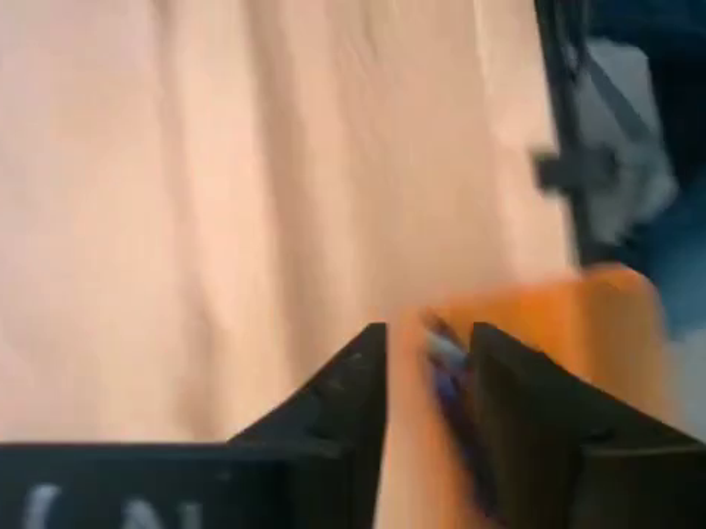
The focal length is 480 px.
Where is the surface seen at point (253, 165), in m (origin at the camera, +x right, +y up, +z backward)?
(-0.053, 0.054, -0.262)

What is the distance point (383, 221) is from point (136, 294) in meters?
0.136

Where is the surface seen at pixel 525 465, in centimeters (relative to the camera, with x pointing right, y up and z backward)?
(2.7, -3.1, -7.2)

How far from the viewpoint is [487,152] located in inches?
11.41

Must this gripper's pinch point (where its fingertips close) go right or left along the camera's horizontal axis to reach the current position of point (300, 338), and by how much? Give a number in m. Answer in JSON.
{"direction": "left", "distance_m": 0.045}

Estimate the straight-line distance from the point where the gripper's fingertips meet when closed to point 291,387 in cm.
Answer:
16.6

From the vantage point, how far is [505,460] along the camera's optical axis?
0.081 m

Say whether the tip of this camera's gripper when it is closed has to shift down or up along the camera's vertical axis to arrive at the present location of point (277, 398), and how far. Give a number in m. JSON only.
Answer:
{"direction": "down", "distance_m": 0.052}

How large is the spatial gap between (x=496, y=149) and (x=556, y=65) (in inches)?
2.90

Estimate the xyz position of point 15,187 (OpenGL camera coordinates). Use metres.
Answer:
(-0.162, 0.037, -0.239)

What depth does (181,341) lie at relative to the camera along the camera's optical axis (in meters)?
0.250

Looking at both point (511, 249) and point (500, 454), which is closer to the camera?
point (500, 454)

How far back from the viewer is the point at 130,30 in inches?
9.95

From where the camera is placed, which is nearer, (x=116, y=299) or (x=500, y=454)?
(x=500, y=454)

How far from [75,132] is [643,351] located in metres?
0.311

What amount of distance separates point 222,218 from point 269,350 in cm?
7.5

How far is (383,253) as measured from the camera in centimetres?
27.3

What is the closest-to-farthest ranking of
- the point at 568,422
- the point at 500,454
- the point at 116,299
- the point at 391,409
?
1. the point at 568,422
2. the point at 500,454
3. the point at 116,299
4. the point at 391,409

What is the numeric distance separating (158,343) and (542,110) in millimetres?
265

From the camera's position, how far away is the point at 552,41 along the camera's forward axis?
11.87 inches

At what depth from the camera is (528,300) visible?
28.1 centimetres

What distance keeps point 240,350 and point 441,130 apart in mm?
172

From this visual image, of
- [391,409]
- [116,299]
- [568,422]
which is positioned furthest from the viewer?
[391,409]

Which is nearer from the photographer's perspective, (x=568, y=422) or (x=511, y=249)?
(x=568, y=422)

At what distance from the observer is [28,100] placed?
0.794 feet

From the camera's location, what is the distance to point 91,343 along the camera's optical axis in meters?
0.242

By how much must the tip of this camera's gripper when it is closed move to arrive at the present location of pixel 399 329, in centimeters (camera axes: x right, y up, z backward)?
(1.0, -1.7, -16.5)
